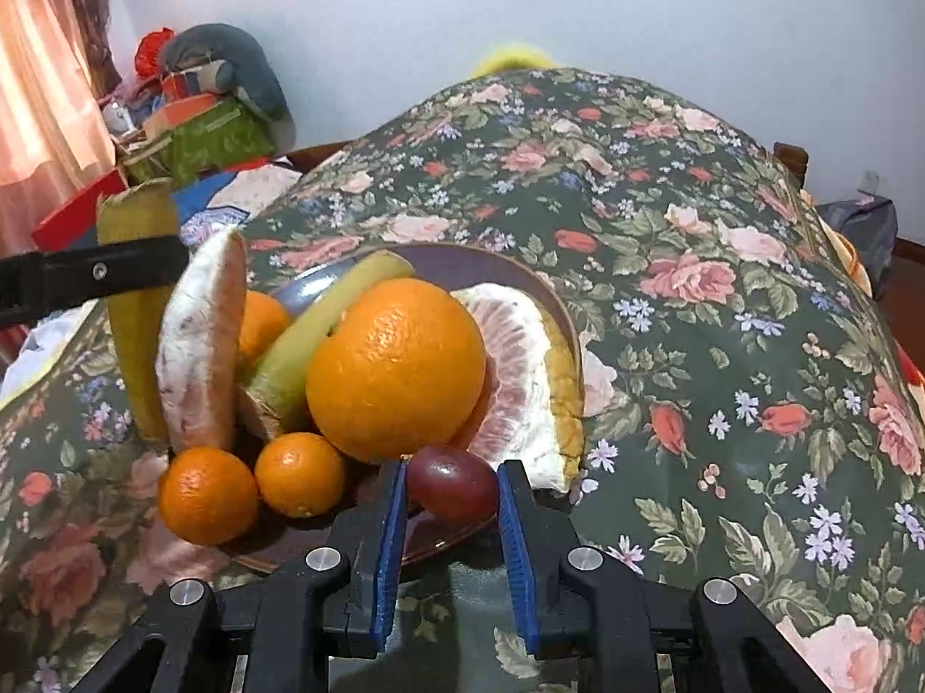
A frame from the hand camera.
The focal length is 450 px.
What width must the gripper clear to close on the big orange at (396, 378), in centimeters?
=> 5.1 centimeters
Quick one: depth of the dark grape, in centimeters?
=> 11.2 centimeters
Which of the two, the brown plate or the big orange at (396, 378), is further from the camera?
=> the brown plate
